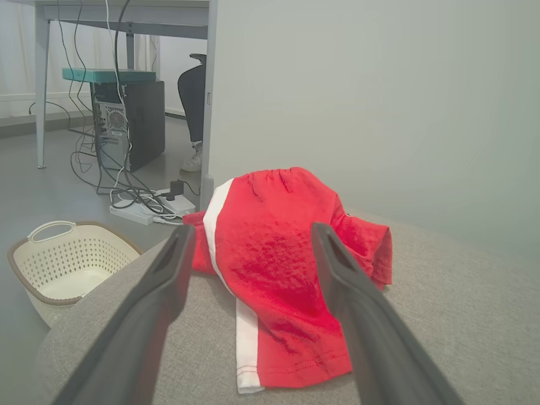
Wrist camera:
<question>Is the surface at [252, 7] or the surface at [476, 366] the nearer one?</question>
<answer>Going with the surface at [476, 366].</answer>
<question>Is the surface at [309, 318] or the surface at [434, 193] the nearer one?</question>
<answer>Going with the surface at [309, 318].</answer>
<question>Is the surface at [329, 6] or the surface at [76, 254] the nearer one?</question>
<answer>Going with the surface at [329, 6].</answer>
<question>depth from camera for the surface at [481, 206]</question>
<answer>I'd estimate 702 millimeters.</answer>
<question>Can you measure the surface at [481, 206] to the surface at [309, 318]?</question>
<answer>They're about 633 millimeters apart.</answer>
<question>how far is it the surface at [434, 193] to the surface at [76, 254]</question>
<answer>approx 945 millimeters</answer>
